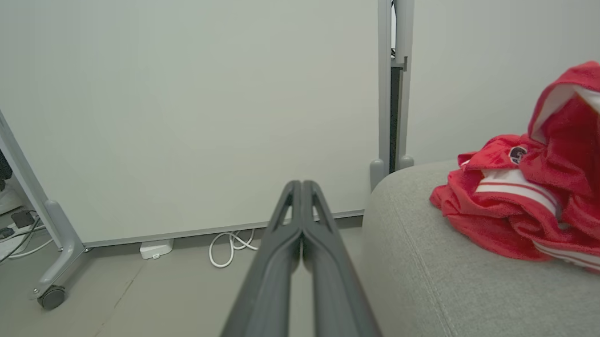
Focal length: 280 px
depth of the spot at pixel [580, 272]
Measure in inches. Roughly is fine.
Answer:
It's 9 inches away.
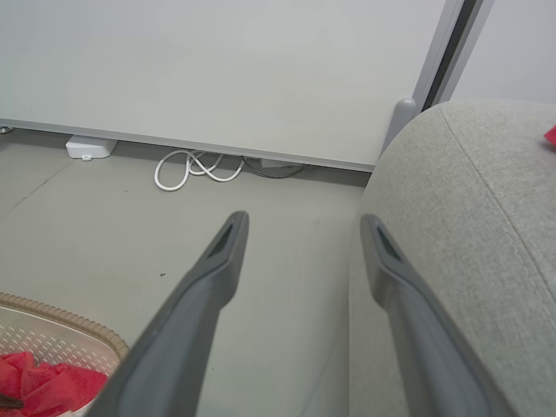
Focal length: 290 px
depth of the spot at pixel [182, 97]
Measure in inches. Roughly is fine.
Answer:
It's 23 inches away.
